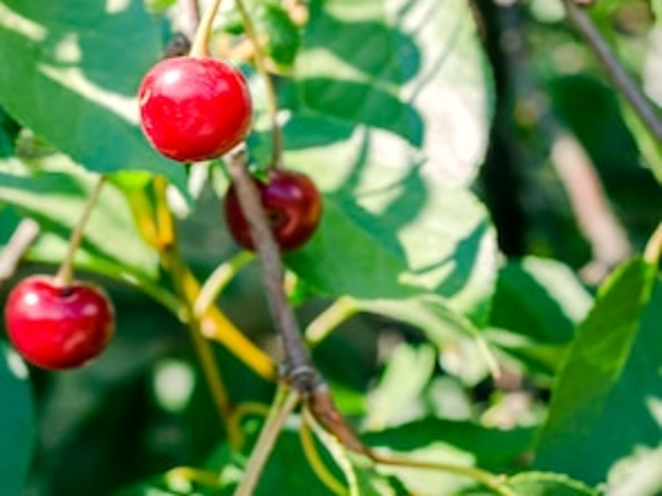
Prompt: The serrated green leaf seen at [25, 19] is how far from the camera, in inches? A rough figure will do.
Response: 16

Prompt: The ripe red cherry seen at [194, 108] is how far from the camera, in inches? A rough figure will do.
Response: 13

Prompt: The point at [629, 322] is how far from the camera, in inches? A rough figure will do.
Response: 17

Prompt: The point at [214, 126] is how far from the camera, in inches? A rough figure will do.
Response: 13

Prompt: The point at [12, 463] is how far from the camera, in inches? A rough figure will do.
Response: 20

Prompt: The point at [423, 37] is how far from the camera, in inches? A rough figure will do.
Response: 19

